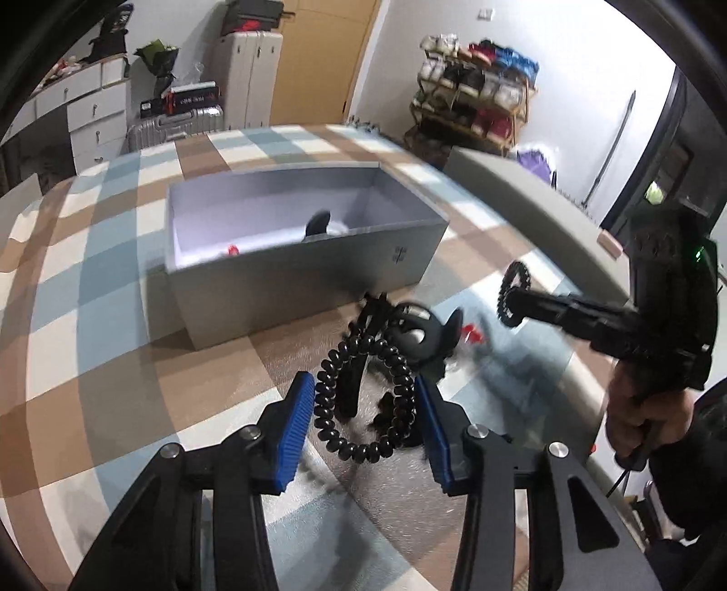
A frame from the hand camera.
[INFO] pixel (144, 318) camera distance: 0.15 metres
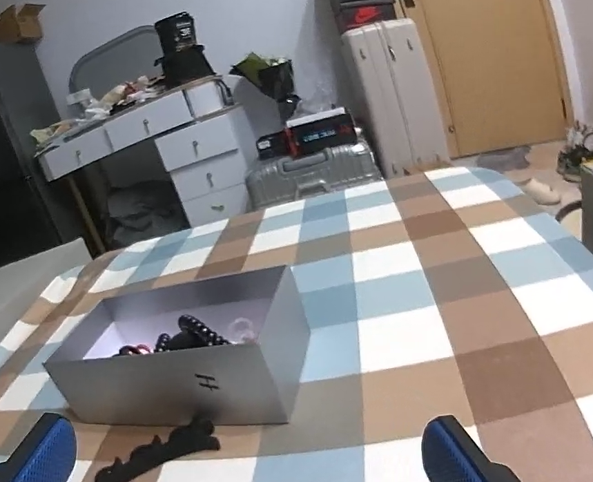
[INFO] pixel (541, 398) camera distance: 0.21 metres
